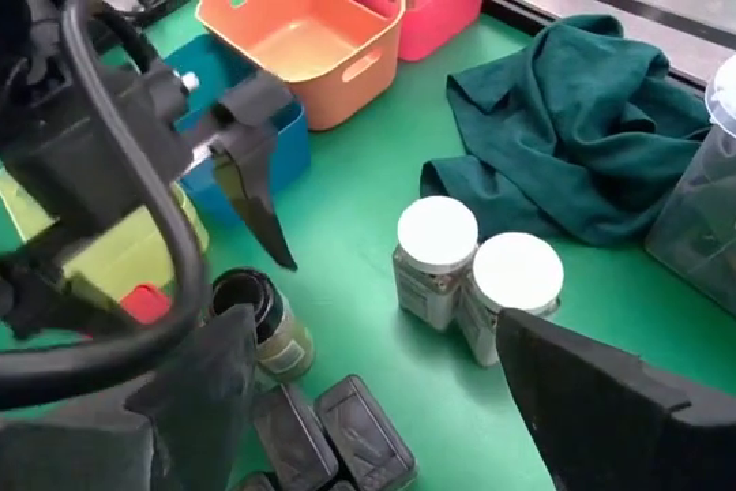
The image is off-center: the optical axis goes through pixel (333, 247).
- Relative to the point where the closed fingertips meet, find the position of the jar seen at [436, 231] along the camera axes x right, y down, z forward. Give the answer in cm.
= 4.7, -2.8, 14.4
